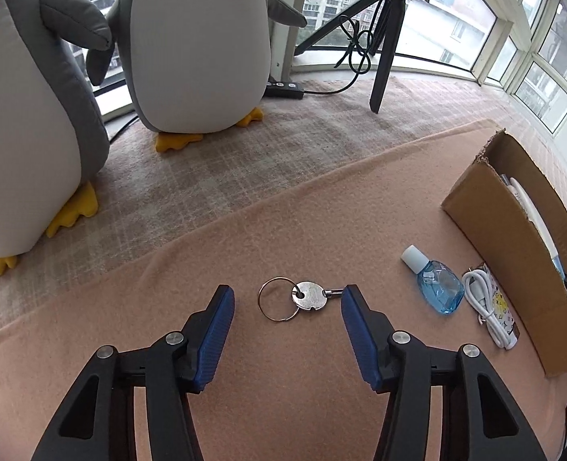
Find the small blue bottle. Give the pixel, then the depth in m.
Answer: [436, 283], 0.136 m
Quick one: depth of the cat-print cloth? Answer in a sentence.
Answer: I can't answer that: there isn't a cat-print cloth in the photo.
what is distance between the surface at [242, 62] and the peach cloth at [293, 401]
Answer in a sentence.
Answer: The direct distance between the surface at [242, 62] and the peach cloth at [293, 401] works out to 0.220 m.
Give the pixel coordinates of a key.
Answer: [311, 295]
